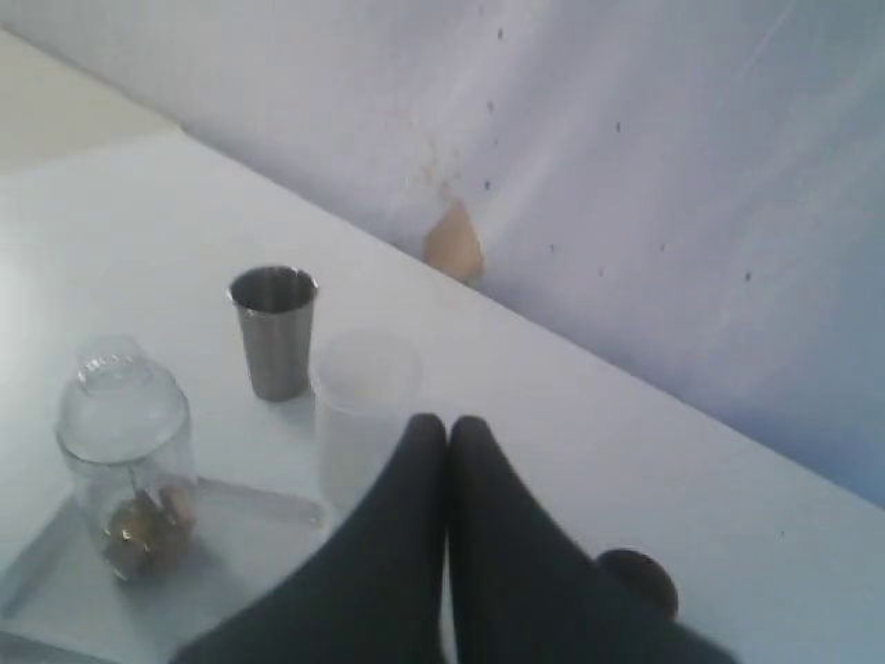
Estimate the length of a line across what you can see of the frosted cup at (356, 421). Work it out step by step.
Real size ≈ 8.3 cm
Endpoints: (316, 425), (409, 417)
Size in the image = √((409 - 316)² + (425 - 417)²) = 93 px
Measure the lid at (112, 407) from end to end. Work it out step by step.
Real size ≈ 7.2 cm
Endpoints: (77, 374), (155, 448)
Size in the image = √((155 - 77)² + (448 - 374)²) = 108 px
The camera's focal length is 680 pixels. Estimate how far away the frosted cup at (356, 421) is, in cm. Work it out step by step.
Depth = focal length × real size / size in the image = 680 × 8.3 / 93 = 60.7 cm
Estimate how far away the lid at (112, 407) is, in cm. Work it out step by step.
Depth = focal length × real size / size in the image = 680 × 7.2 / 108 = 45.3 cm
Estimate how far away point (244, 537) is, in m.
0.625
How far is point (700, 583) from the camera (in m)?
0.631
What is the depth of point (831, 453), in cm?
78.0
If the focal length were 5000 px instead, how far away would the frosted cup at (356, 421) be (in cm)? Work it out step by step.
Depth = focal length × real size / size in the image = 5000 × 8.3 / 93 = 446.2 cm
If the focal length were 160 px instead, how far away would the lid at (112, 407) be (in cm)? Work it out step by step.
Depth = focal length × real size / size in the image = 160 × 7.2 / 108 = 10.7 cm
